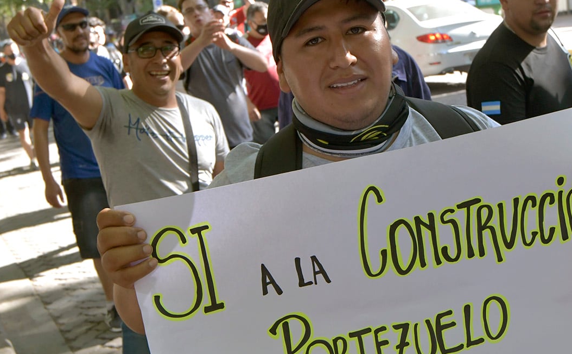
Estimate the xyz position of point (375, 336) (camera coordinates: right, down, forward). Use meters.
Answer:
(0.19, 0.35, 1.77)

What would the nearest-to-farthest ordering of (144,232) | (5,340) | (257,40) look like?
1. (144,232)
2. (5,340)
3. (257,40)

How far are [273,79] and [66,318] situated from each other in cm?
257

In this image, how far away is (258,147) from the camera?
2.07 meters

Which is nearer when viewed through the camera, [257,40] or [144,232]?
[144,232]

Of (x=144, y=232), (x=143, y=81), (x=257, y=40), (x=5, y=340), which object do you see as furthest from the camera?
(x=257, y=40)

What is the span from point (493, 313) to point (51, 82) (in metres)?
2.16

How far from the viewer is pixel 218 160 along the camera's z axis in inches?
158

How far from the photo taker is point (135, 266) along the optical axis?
68.7 inches

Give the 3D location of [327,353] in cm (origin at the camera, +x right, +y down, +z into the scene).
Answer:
(9, 38, 177)

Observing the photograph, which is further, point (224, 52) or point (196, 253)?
point (224, 52)

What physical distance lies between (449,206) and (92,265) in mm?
6517

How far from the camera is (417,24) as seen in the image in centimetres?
1428

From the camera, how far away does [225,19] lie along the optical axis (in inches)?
285

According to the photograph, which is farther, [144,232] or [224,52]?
[224,52]

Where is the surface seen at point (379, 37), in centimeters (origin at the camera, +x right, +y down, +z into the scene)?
(21, -31, 183)

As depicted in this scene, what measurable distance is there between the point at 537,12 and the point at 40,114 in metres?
3.80

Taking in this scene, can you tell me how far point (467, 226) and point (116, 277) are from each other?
0.77m

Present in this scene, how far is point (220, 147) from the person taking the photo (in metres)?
4.07

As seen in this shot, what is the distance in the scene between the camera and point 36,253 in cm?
861

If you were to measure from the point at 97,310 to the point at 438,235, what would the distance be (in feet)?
16.7

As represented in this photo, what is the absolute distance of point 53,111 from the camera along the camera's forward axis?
5.96 metres

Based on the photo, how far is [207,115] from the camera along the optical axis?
4032 millimetres
